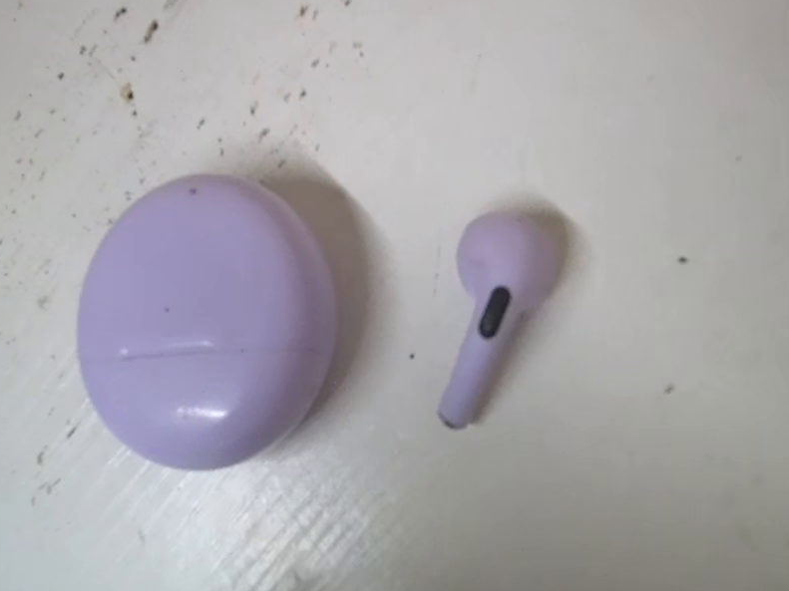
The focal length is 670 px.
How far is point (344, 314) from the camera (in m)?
0.121
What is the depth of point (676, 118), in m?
0.106
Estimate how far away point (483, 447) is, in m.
0.110
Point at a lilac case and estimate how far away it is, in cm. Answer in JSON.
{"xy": [208, 317], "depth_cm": 10.8}
